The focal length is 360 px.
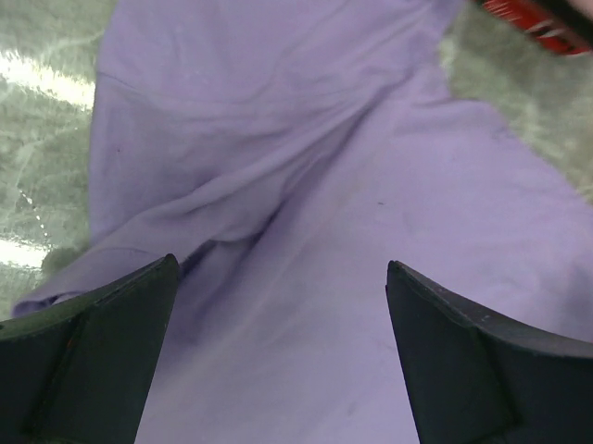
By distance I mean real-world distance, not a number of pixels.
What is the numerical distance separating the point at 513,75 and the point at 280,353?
0.294m

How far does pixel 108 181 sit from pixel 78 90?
46mm

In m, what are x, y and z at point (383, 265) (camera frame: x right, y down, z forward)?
(0.067, 0.031, 0.278)

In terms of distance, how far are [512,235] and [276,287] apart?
9.56 inches

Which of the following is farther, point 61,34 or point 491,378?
point 61,34

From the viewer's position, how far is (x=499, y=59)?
0.290 m

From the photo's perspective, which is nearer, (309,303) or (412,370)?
(412,370)

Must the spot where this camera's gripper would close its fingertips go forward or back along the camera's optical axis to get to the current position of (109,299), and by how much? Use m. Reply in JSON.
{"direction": "back", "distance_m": 0.051}

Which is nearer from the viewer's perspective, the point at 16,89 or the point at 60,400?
the point at 60,400

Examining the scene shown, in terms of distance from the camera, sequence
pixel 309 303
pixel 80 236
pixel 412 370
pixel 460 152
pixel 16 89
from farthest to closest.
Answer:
pixel 460 152
pixel 309 303
pixel 80 236
pixel 16 89
pixel 412 370

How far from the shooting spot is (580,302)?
42.2cm

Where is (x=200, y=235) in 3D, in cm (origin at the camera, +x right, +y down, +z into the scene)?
(-5.6, 0.6, 21.3)

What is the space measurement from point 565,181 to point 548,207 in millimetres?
33

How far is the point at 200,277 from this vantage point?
218 mm

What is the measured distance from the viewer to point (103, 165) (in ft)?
0.605

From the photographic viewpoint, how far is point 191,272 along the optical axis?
0.706 ft

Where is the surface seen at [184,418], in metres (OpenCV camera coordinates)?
(-0.071, 0.125, 0.232)

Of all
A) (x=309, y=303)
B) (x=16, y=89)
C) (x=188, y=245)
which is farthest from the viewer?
(x=309, y=303)

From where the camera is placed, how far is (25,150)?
6.66 inches

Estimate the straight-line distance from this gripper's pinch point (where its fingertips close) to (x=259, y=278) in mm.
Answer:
90

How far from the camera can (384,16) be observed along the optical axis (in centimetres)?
23.7

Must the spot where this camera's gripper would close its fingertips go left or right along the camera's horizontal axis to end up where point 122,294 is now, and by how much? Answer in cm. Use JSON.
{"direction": "left", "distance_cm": 4.4}

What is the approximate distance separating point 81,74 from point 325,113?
0.137 metres

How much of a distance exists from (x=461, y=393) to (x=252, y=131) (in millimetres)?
174

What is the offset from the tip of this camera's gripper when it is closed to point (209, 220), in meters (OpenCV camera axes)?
(-0.044, -0.020, 0.065)

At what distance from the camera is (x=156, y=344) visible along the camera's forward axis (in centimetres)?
12.8

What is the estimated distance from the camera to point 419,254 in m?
0.293
